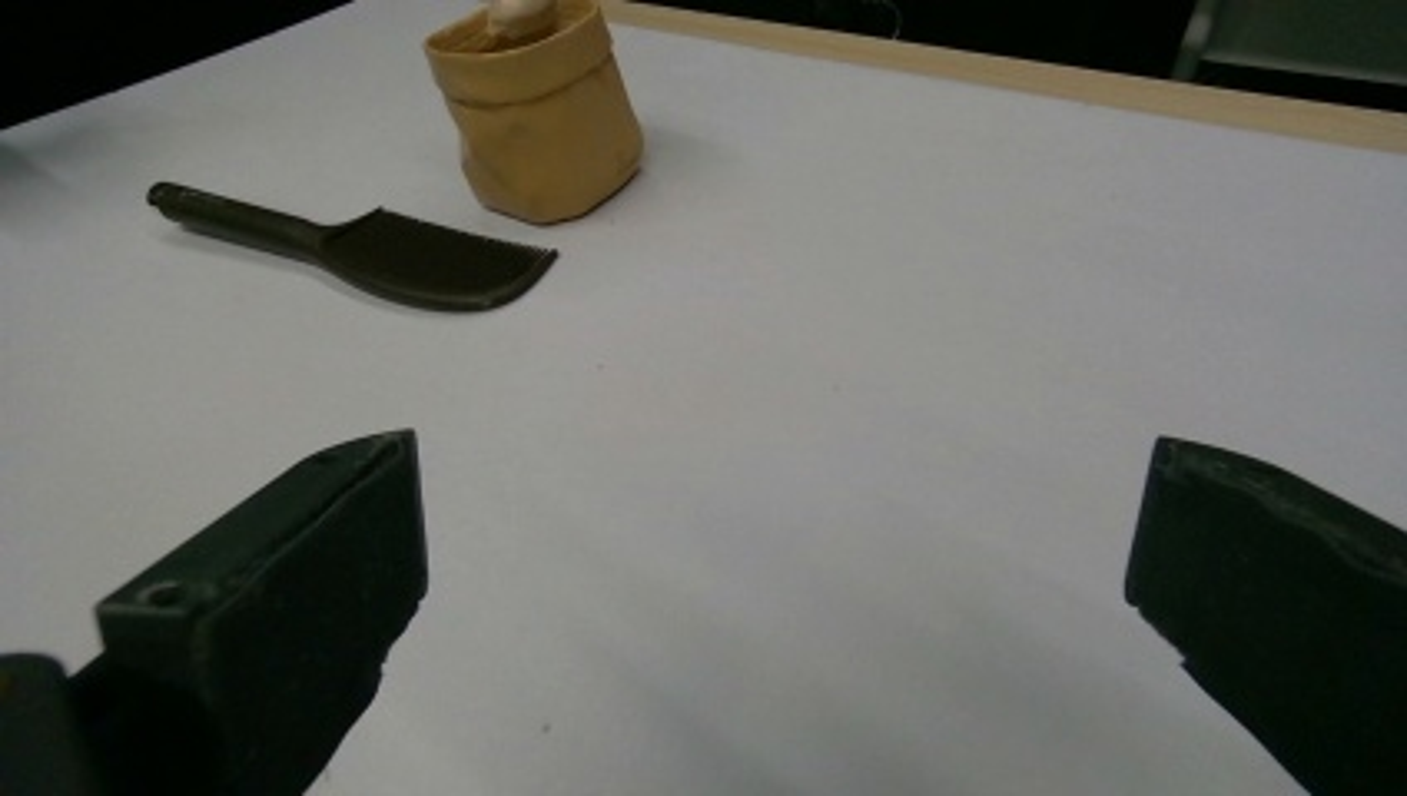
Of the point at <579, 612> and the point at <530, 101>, the point at <579, 612> is lower.
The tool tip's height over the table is 3 inches.
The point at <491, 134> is 2 inches above the table.
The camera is 7 inches above the table.
